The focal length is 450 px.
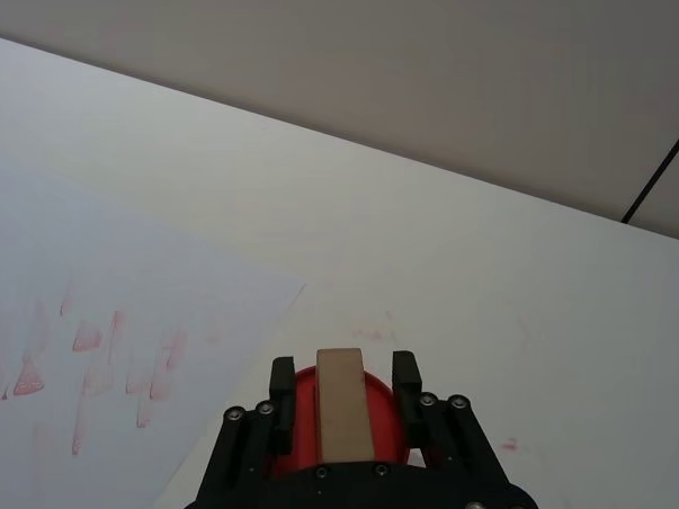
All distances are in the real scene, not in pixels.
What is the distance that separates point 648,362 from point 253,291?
227 millimetres

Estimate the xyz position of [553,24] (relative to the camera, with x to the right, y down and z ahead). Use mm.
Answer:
(134, -144, 278)

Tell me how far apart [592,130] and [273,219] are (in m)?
0.23

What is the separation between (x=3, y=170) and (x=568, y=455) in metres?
0.39

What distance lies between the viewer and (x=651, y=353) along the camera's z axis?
255mm

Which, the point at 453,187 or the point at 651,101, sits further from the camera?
the point at 453,187

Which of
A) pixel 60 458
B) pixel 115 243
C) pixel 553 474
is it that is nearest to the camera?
pixel 60 458

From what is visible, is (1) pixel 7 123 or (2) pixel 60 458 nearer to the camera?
(2) pixel 60 458

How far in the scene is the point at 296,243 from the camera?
0.960 ft

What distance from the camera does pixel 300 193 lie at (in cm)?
32.8

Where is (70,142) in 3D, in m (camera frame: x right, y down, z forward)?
(-0.209, -0.087, 0.338)

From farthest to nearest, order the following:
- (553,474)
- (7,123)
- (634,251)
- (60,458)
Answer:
(7,123)
(634,251)
(553,474)
(60,458)

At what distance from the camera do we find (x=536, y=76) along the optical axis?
30.2 centimetres

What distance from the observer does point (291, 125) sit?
1.277 feet

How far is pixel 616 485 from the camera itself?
0.643ft

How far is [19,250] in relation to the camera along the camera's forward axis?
9.96 inches

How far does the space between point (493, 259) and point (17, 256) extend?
11.58 inches

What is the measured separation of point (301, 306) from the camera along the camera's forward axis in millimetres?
253

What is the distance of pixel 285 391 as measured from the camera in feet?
0.50

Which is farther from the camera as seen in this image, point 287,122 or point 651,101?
point 287,122

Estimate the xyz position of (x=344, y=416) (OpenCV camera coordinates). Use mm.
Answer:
(1, 52, 142)

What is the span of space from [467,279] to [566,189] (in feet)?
0.43

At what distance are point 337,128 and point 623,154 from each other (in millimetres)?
220
